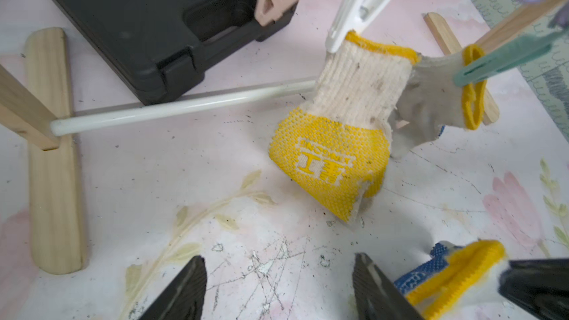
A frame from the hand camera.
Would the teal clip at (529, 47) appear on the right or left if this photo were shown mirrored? left
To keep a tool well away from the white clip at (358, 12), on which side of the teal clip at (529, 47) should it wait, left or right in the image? right
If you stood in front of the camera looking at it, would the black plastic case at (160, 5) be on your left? no
